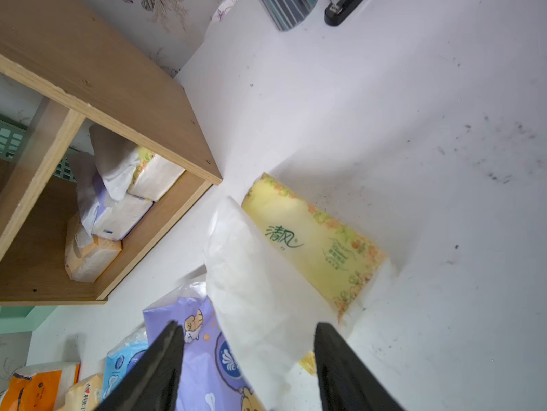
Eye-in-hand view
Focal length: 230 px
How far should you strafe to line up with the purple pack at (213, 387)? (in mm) Best guess: 23 mm to the left.
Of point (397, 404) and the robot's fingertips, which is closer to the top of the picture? The robot's fingertips are nearer the top of the picture than point (397, 404).
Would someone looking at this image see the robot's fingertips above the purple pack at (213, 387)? Yes.
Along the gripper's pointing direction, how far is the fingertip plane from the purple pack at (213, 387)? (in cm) Roughly 3.6 cm ahead of the tips.
